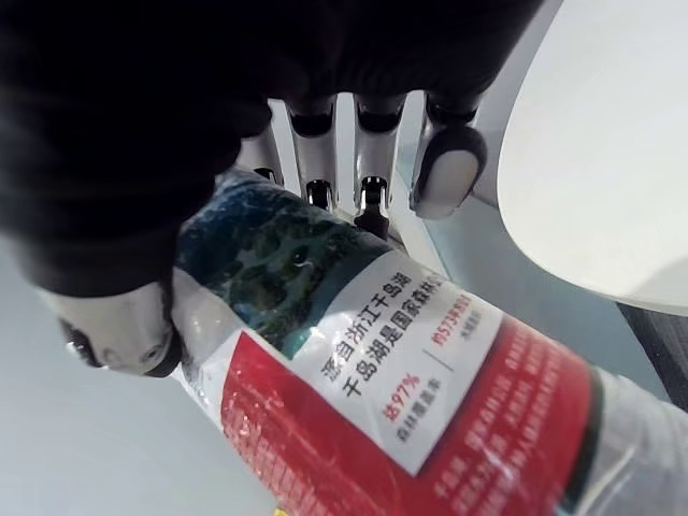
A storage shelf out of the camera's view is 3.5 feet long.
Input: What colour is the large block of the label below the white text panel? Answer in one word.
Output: Red
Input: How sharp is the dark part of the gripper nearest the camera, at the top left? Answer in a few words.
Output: Blurry and out of focus.
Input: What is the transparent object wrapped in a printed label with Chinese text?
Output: It is a plastic bottle.
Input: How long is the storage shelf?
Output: The storage shelf is 3.5 feet long.
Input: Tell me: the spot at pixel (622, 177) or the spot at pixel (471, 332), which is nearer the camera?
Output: The closer one is the spot at pixel (471, 332).
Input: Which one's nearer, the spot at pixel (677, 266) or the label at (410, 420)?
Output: The nearer one is the label at (410, 420).
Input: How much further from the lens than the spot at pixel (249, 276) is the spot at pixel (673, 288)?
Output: Roughly 3 in farther from the camera.
